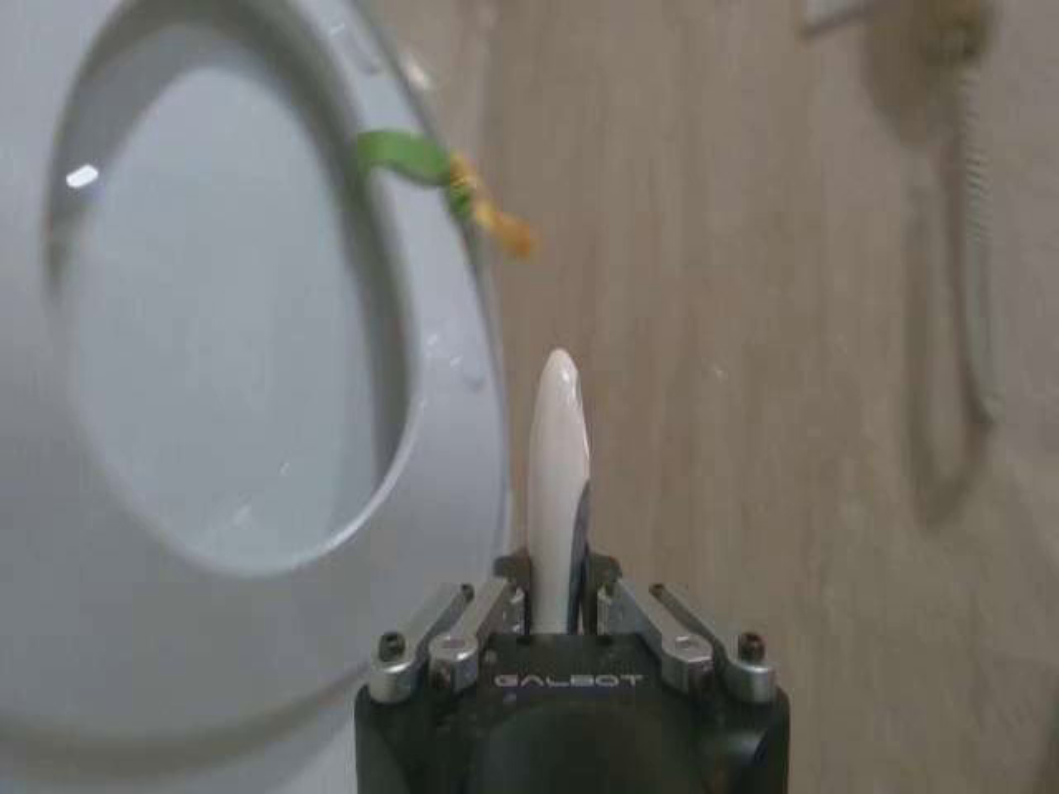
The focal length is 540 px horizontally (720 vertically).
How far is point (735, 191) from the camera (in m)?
0.70
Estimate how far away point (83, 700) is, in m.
0.23
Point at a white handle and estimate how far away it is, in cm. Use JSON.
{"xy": [558, 480], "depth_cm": 19.5}
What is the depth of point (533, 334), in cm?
85.9
